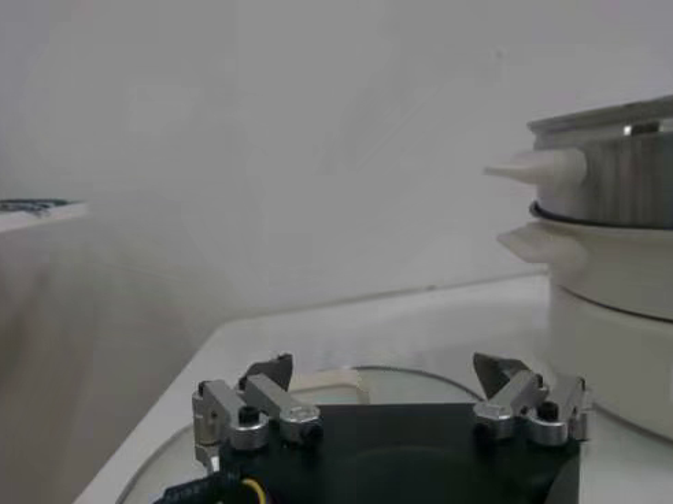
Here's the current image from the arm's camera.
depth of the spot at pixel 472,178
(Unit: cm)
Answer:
That's 65.1 cm.
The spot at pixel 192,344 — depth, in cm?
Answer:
Roughly 72.2 cm from the viewpoint.
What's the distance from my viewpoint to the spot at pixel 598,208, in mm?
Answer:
The spot at pixel 598,208 sits about 282 mm away.
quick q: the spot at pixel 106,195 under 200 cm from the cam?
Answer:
Yes
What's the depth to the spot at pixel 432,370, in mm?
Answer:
441 mm from the camera.
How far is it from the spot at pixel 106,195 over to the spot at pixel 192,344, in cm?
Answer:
About 25.9 cm apart.
